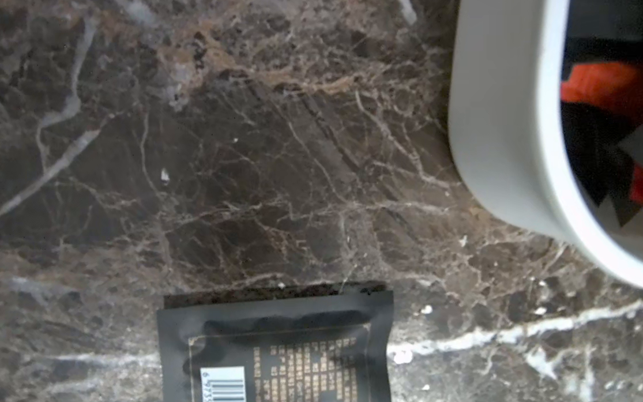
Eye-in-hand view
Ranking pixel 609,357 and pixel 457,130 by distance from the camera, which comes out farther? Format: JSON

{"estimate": "pixel 609,357"}

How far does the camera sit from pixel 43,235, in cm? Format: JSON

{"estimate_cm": 13.0}

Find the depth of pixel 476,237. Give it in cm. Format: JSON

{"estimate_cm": 16.5}

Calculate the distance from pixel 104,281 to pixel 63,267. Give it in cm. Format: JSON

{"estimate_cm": 1.4}

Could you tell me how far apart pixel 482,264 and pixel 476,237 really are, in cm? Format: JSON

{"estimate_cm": 1.1}

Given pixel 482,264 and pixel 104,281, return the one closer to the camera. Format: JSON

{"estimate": "pixel 104,281"}

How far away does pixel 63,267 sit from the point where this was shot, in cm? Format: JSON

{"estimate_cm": 13.2}

